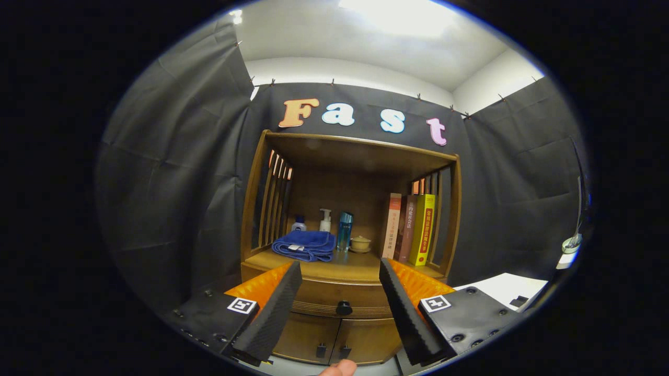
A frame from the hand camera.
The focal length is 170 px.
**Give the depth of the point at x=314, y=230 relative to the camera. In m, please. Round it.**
Around 0.76 meters.

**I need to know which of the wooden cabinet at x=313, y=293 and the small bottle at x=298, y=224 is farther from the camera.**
The small bottle, by depth.

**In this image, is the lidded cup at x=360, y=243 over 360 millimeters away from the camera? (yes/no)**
Yes

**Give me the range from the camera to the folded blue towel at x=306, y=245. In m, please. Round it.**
The folded blue towel at x=306, y=245 sits about 0.51 meters away.

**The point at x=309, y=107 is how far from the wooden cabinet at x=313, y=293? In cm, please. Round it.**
roughly 147 centimeters

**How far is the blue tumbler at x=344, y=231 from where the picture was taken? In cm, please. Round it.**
Estimated at 70 centimeters.

